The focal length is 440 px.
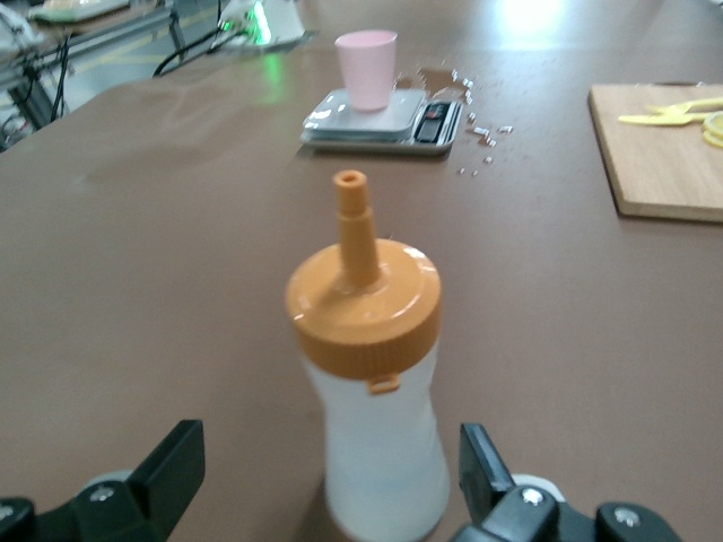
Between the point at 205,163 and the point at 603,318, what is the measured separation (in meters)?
0.51

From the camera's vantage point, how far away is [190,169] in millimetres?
584

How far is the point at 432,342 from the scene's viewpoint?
0.485 ft

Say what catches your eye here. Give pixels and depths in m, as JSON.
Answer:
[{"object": "sauce bottle", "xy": [372, 395], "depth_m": 0.150}]

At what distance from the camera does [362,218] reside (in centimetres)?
13.1

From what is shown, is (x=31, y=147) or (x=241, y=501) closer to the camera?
(x=241, y=501)

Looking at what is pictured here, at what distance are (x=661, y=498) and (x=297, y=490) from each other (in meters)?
0.20

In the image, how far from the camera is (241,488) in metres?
0.26

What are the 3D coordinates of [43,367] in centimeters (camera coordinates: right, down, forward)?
(-25.4, 7.5, 34.2)

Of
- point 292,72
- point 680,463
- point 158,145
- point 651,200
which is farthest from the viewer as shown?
point 292,72

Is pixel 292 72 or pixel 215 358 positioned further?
pixel 292 72

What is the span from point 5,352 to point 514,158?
552mm

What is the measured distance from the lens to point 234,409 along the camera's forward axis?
0.30 meters

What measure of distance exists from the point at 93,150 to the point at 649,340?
2.472 ft

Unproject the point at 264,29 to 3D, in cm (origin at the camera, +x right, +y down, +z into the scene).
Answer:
(-23.2, -56.8, 101.4)

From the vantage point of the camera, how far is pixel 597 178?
48.3 cm

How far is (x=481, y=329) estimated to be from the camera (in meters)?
0.34

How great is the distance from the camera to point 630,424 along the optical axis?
0.27 m
